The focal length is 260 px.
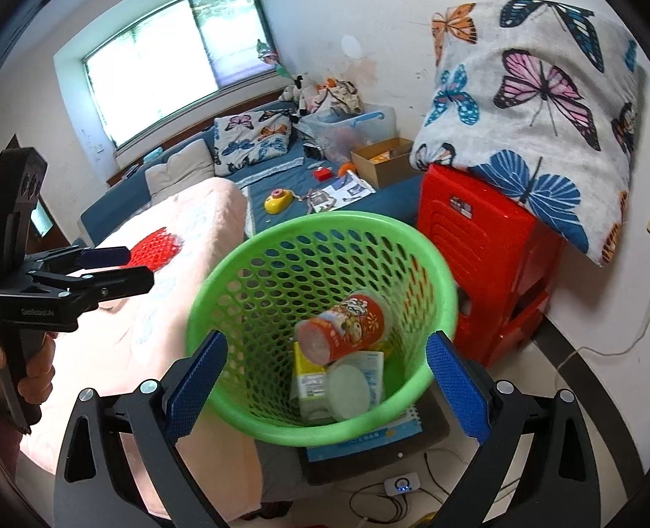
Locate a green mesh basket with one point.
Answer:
(224, 275)

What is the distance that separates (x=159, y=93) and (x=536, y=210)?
10.133 feet

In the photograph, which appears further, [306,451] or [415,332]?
[306,451]

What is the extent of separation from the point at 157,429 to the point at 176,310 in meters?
0.255

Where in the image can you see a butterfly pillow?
(531, 98)

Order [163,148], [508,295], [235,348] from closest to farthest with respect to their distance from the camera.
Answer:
[235,348] < [508,295] < [163,148]

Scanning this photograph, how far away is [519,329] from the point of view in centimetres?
47.7

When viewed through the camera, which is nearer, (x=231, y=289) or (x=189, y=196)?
(x=231, y=289)

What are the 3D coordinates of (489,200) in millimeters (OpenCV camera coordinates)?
(277, -107, 356)

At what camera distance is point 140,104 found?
5.817 ft

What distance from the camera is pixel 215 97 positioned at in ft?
6.594

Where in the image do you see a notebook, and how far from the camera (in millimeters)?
[402,429], 324 millimeters

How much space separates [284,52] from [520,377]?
2925mm

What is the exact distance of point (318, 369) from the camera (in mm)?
302

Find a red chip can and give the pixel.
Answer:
(344,325)

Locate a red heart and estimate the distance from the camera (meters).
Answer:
(167, 247), 0.358 meters

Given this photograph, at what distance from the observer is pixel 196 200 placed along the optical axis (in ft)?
1.703

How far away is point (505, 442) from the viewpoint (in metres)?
0.041

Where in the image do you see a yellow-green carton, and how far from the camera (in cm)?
[308,375], 29.5 cm

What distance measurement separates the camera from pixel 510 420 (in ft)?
0.157

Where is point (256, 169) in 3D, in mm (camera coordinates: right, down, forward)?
(-442, -611, 1531)

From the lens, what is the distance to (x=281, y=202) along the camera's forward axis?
99.7cm

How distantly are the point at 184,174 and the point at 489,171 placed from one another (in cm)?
193.0
